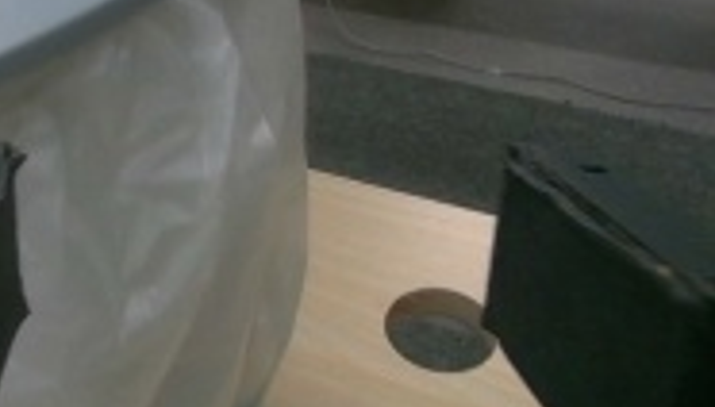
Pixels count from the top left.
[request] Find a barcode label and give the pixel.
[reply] No barcode label in view, so I can't say.
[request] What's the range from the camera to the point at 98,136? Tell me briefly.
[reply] 14.9 cm or so.
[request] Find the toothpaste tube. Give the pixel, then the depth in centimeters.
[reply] I don't see any toothpaste tube in this image.
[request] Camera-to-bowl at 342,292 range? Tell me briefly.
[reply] I can't see the bowl here.
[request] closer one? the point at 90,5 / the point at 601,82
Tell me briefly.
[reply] Should be the point at 90,5.
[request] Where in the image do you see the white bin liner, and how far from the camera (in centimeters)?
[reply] 174,197, 17.4 cm
